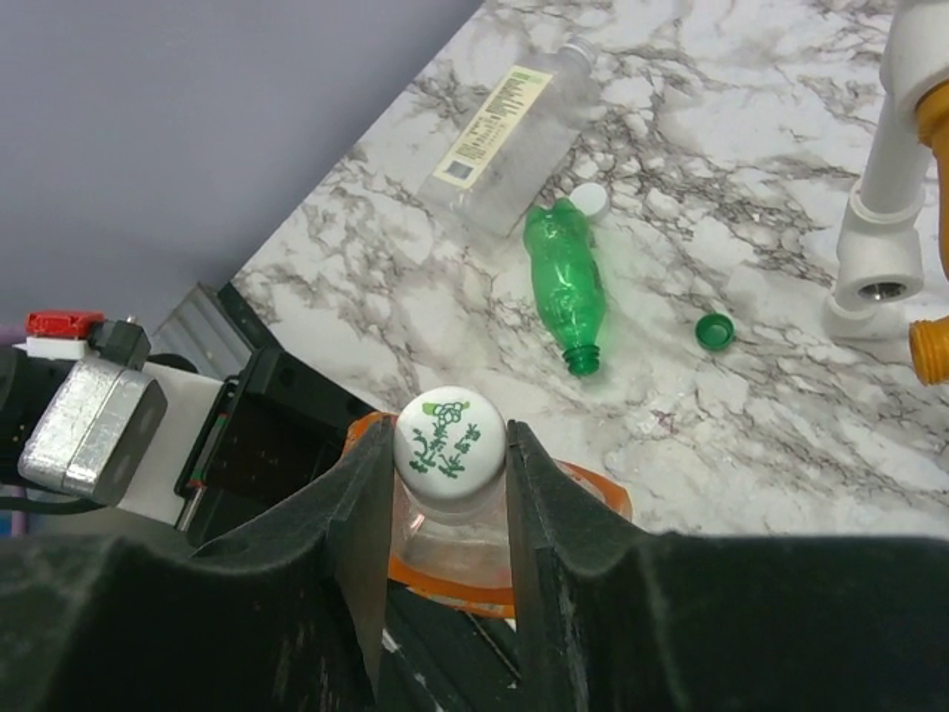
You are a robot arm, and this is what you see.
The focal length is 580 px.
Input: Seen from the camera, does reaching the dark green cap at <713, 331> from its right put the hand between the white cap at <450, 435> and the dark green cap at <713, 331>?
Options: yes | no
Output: no
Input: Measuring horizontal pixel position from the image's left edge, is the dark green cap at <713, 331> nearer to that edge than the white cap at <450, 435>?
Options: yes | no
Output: no
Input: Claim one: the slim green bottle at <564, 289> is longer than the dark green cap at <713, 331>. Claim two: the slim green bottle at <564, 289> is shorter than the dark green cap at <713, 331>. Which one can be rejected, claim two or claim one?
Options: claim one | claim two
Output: claim two
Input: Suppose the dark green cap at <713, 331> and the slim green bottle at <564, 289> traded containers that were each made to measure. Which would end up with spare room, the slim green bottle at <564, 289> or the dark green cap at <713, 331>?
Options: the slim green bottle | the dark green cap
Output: the dark green cap
